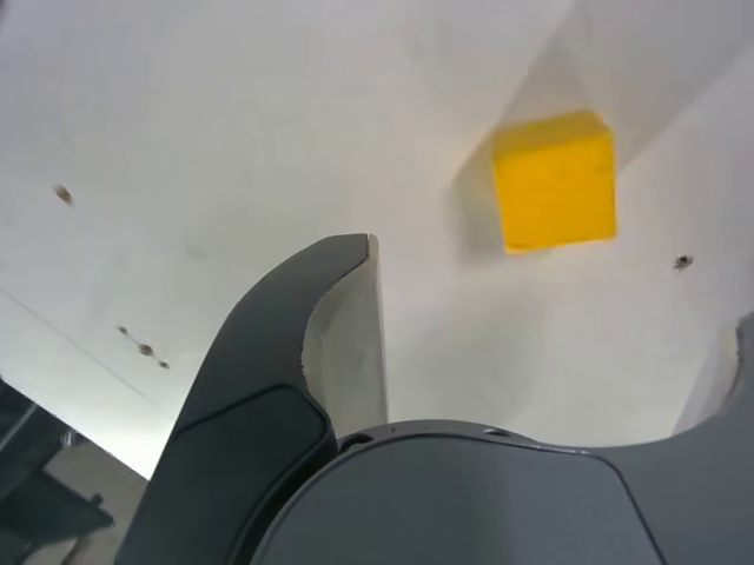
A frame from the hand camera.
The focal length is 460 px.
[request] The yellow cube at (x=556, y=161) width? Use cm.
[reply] 3.9 centimeters
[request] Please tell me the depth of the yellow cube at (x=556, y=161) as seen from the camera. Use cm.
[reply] 15.9 centimeters
